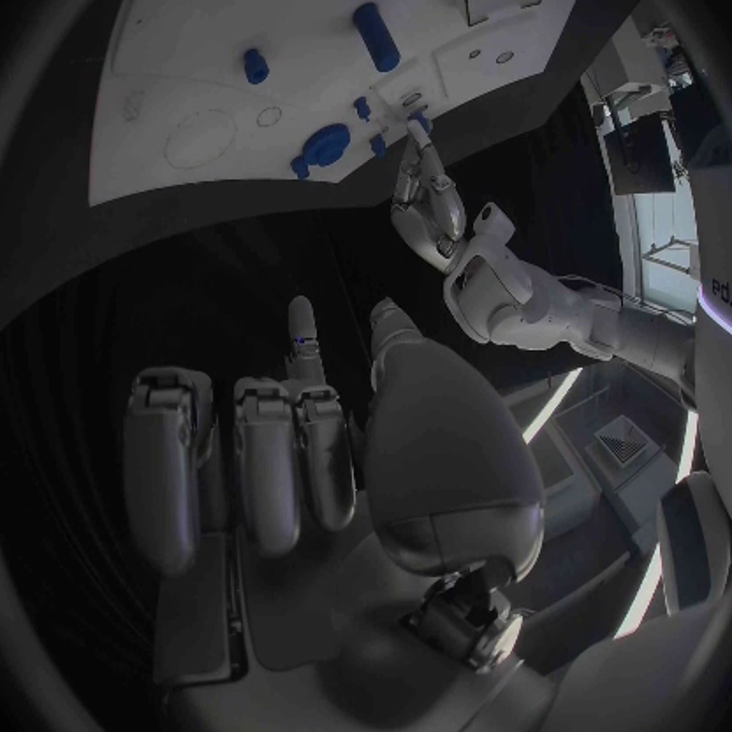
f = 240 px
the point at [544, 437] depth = 203.3 cm.
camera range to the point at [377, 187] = 55.6 cm.
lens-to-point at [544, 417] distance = 145.8 cm.
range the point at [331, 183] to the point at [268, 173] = 18.6 cm.
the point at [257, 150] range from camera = 18.8 cm.
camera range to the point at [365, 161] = 35.5 cm.
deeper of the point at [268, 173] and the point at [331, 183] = The point at [331, 183].
